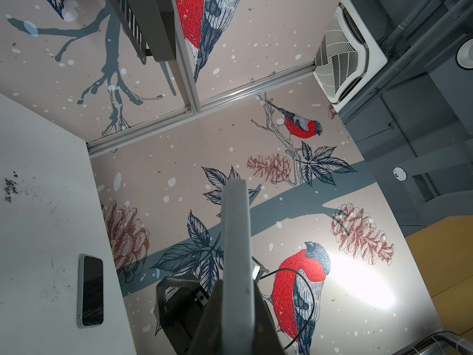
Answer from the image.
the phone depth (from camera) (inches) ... 19
